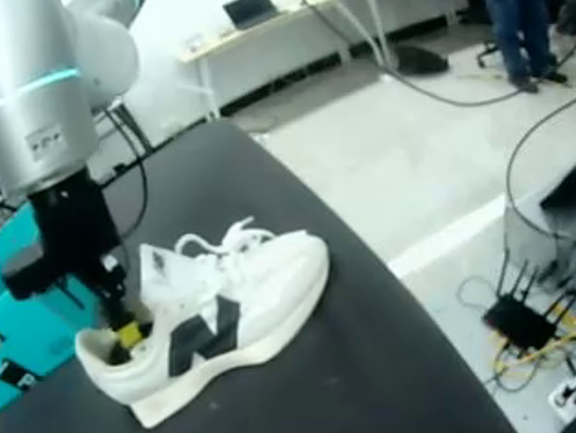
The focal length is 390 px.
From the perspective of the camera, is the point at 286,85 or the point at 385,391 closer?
the point at 385,391

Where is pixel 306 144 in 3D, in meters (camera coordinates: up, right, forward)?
(0.460, 0.115, 2.445)

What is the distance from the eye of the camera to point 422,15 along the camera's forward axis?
11.292ft

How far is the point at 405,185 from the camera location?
177.9 cm

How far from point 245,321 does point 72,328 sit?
0.32 metres

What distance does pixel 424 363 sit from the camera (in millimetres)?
314

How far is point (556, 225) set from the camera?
866mm

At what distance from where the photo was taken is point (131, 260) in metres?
0.65

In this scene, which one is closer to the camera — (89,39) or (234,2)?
(89,39)

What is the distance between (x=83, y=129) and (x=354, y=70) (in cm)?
331.2

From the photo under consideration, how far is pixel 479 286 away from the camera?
1.12 m

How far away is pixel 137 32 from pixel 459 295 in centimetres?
288.5

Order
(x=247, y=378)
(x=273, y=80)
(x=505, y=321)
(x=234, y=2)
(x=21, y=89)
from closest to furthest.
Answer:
(x=21, y=89) < (x=247, y=378) < (x=505, y=321) < (x=234, y=2) < (x=273, y=80)

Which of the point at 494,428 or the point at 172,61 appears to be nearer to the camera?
the point at 494,428

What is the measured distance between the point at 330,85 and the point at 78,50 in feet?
10.02

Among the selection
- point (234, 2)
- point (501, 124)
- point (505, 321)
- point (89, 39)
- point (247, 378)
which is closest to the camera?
point (89, 39)

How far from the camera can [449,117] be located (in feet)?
7.01

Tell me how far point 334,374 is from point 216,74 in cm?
320.6

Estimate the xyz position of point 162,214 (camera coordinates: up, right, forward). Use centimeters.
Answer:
(1.0, -24.1, 73.2)

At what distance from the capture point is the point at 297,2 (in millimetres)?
2762

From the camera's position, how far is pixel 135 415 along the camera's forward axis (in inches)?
15.14

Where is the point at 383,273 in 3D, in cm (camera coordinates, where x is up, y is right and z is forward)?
(-6.0, 10.5, 41.3)

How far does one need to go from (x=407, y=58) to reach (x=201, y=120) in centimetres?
176.2
